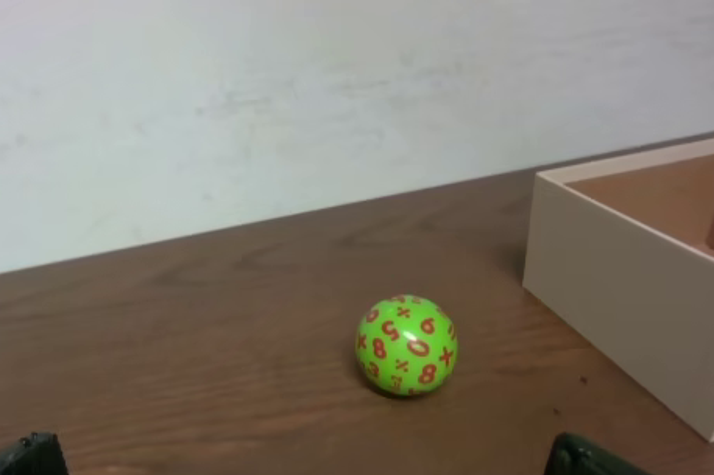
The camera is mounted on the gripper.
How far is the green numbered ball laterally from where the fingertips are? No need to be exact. right: 0.07 metres
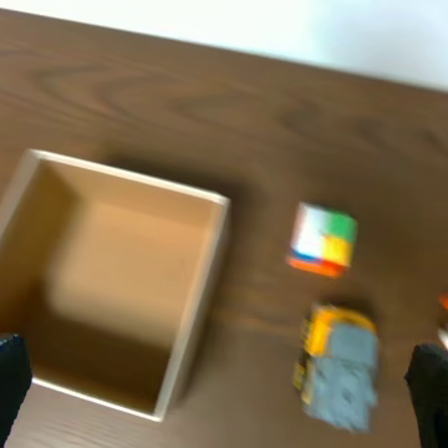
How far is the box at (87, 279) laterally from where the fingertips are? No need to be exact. left: 0.14 metres
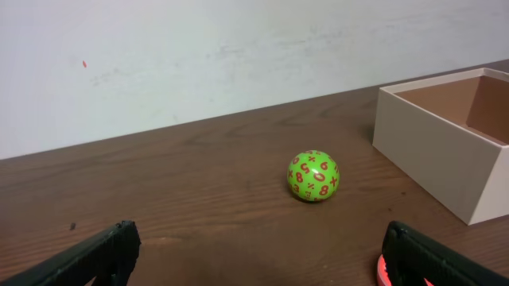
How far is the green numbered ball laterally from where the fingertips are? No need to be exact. right: 0.07 metres
